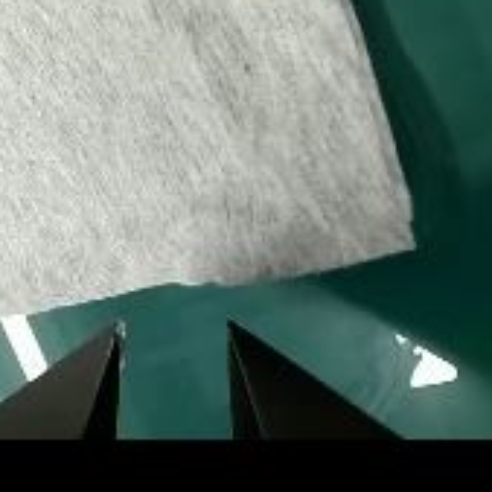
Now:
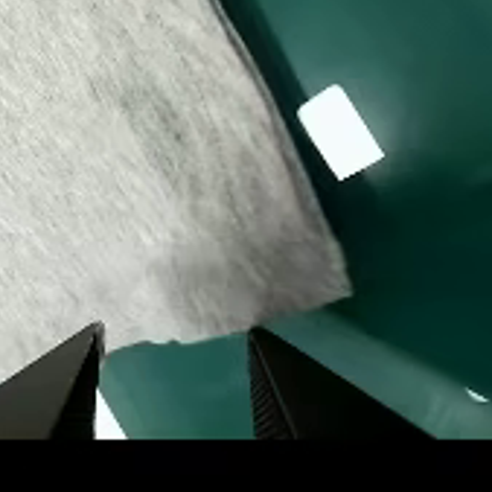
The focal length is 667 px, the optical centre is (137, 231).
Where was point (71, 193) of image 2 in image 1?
[110, 121]
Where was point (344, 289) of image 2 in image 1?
[410, 241]
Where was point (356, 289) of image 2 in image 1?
[417, 243]
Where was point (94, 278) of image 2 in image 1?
[125, 213]
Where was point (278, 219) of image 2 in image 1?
[351, 162]
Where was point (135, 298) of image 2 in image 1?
[170, 236]
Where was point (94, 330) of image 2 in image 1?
on the gripper
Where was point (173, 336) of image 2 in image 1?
[212, 278]
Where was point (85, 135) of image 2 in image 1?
[137, 58]
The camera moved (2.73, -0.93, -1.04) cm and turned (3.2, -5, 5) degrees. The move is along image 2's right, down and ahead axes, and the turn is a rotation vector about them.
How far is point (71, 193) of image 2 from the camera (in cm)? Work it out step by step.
Match in image 1: (110, 121)
Lens distortion: small
Without the rotation = (110, 121) rotated by (-3.2, 5, -5) degrees = (160, 159)
Shift in x = 160 - 71 = 89 px
Pixels from centre = 160 - 137 = 23 px
Depth = (focal length * move right - pixels from centre * move ahead) / shift = (667 * 2.73 - 23 * (-1.04)) / 89 = (1820.91 - (-23.92)) / 89 = 1844.83 / 89 = 20.7 cm
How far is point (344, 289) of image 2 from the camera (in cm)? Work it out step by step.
Match in image 1: (410, 241)
Lens distortion: small
Without the rotation = (410, 241) rotated by (-3.2, 5, -5) degrees = (483, 252)
Shift in x = 483 - 344 = 139 px
Pixels from centre = 483 - 137 = 346 px
Depth = (focal length * move right - pixels from centre * move ahead) / shift = (667 * 2.73 - 346 * (-1.04)) / 139 = (1820.91 - (-359.84)) / 139 = 2180.75 / 139 = 15.7 cm
